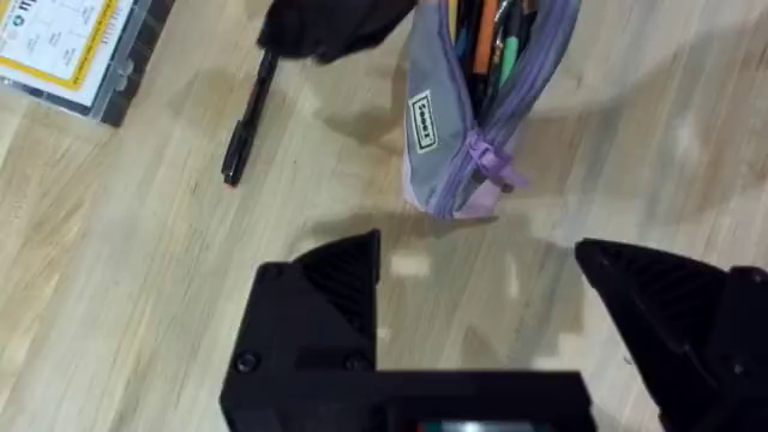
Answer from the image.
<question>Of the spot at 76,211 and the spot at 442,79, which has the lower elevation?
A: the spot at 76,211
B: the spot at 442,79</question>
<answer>A</answer>
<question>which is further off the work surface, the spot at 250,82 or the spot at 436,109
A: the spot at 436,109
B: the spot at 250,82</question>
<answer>A</answer>
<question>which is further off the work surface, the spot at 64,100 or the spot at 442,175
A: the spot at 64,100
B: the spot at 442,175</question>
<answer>B</answer>
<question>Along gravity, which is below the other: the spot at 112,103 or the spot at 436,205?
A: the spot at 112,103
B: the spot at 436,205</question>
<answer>A</answer>
